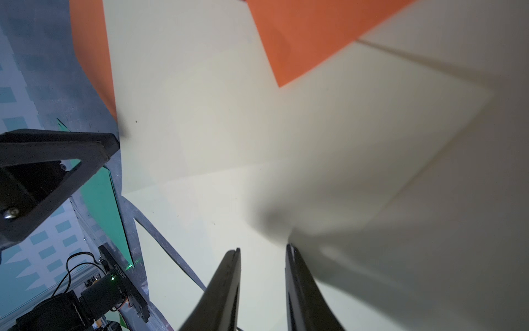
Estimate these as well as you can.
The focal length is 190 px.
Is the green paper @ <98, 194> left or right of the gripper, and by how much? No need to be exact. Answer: left by 27 cm
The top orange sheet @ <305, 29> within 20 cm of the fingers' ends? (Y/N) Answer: Y
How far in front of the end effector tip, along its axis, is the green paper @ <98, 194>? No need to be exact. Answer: 19 cm
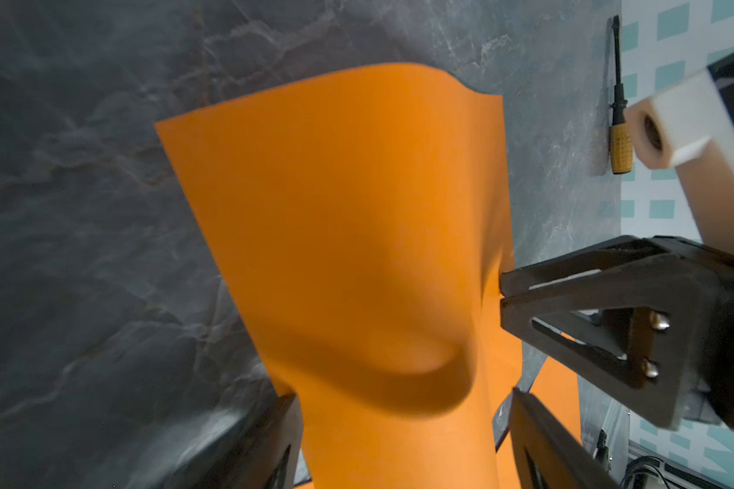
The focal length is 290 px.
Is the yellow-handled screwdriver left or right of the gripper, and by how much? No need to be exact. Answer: right by 26 cm
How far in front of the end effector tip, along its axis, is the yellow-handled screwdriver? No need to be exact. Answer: 30 cm
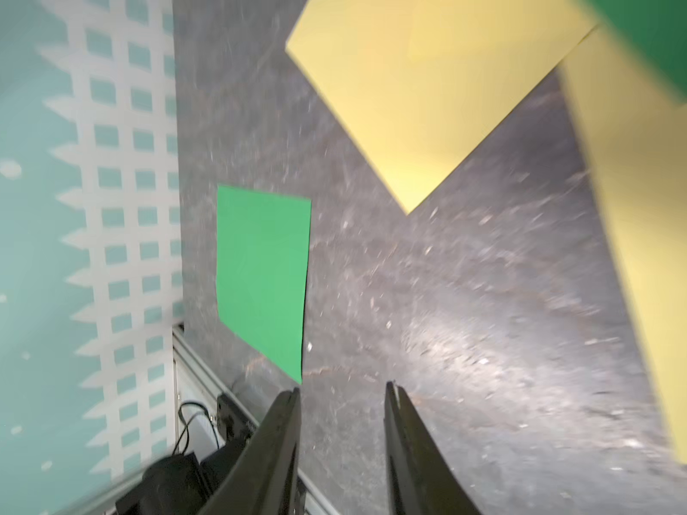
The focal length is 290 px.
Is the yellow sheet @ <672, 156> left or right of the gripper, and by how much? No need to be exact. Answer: right by 14 cm
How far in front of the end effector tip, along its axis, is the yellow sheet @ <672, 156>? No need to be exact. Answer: 7 cm
